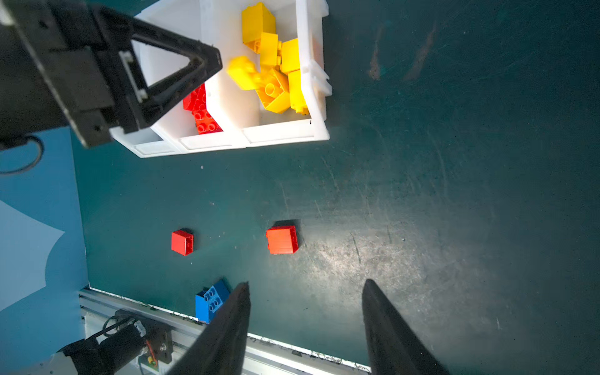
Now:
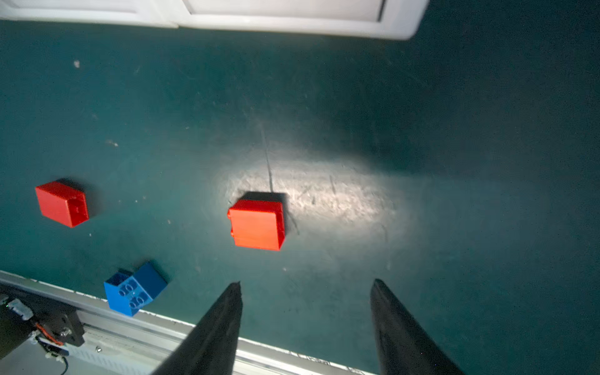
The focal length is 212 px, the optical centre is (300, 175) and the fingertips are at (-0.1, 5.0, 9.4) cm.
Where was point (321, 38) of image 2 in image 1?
[304, 143]
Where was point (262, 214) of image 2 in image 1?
[283, 230]
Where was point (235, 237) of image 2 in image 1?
[270, 249]
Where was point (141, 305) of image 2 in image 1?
[216, 308]
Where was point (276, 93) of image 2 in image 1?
[286, 168]
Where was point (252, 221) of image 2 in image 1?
[278, 236]
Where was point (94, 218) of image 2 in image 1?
[196, 251]
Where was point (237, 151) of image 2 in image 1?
[271, 199]
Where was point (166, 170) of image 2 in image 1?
[236, 215]
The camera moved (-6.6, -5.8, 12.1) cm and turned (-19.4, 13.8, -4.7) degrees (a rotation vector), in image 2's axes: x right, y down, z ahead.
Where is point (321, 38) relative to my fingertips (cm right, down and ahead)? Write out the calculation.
Match in image 1: (304, 143)
Lens distortion: small
With the camera's turn undone = (304, 143) rotated by (19.4, -13.8, 4.7) degrees = (255, 58)
Disparity in x = 255 - 321 = -66 px
Pixels from centre = 255 - 300 = -45 px
Depth = (focal length * move right - pixels from centre * move ahead) / disparity = (212 * (-6.6) - (-45) * 12.1) / (-66) = (-1399.2 - (-544.5)) / (-66) = -854.7 / (-66) = 13.0 cm
Right of the camera: about 1.3 cm
Down from the camera: about -7.9 cm
From the fingertips = (right, down, depth) - fingertips = (1.3, -7.9, 13.0) - (-0.1, 5.0, 9.4) = (1.4, -12.9, 3.6) cm
Would closing now pinch that exact spot? no
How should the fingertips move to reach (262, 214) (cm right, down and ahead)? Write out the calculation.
Match in image 1: (283, 230)
Lens distortion: small
With the camera's turn undone = (283, 230) rotated by (19.4, -13.8, 4.7) degrees = (229, 154)
Disparity in y = 154 - 214 = -60 px
Pixels from centre = 154 - 175 = -21 px
Depth = (focal length * move down - pixels from centre * move ahead) / disparity = (212 * (-5.8) - (-21) * 12.1) / (-60) = (-1229.6 - (-254.1)) / (-60) = -975.5 / (-60) = 16.3 cm
Right of the camera: about -3.0 cm
Down from the camera: about 2.8 cm
From the fingertips = (right, down, depth) - fingertips = (-3.0, 2.8, 16.3) - (-0.1, 5.0, 9.4) = (-2.9, -2.2, 6.9) cm
Would closing now pinch that exact spot? no
